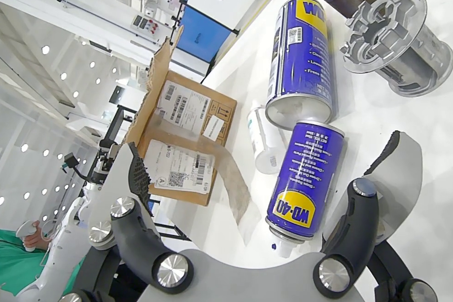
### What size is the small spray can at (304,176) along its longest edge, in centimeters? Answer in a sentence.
Judging from the image, the small spray can at (304,176) is about 12.5 cm long.

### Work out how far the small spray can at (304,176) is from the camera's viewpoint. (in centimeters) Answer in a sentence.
Looking through the camera, the small spray can at (304,176) is about 17.9 cm away.

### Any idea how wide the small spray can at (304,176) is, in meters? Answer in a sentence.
Width-wise, the small spray can at (304,176) comes in at 0.044 m.

